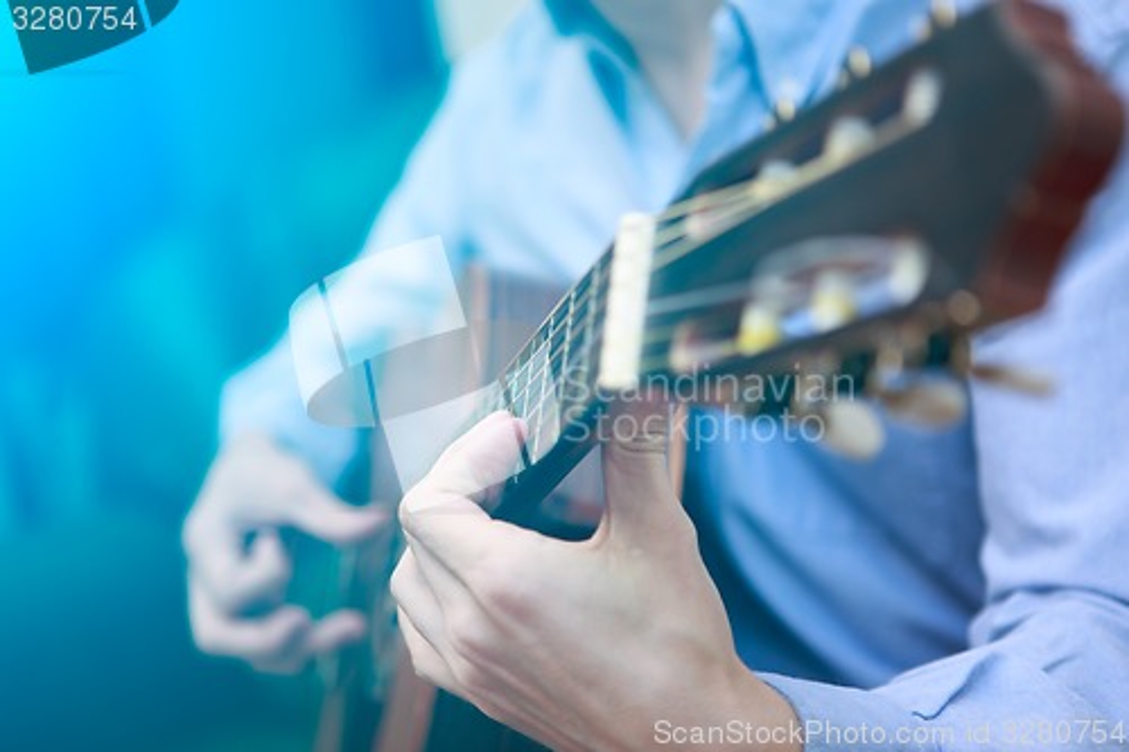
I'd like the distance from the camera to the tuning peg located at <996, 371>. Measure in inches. 19.4in.
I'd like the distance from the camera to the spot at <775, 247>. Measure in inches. 20.7in.
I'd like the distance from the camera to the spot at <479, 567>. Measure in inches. 25.0in.
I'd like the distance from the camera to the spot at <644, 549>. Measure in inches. 25.0in.
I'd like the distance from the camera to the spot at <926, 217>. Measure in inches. 19.0in.
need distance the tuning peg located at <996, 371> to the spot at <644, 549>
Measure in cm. 18.2cm.
